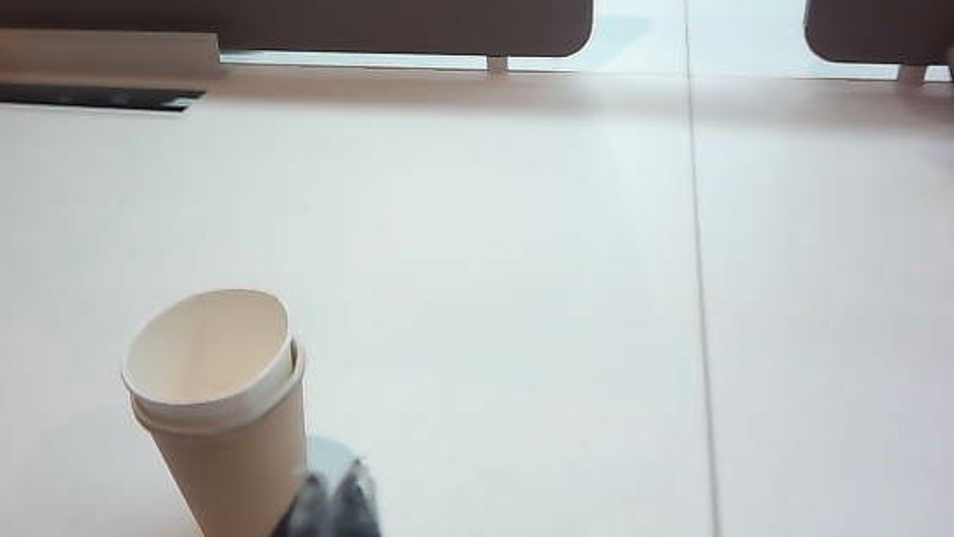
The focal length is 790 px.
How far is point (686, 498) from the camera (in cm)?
38.1
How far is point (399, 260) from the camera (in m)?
0.576
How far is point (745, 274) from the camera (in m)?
0.529
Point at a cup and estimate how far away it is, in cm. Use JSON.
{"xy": [213, 371], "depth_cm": 38.6}
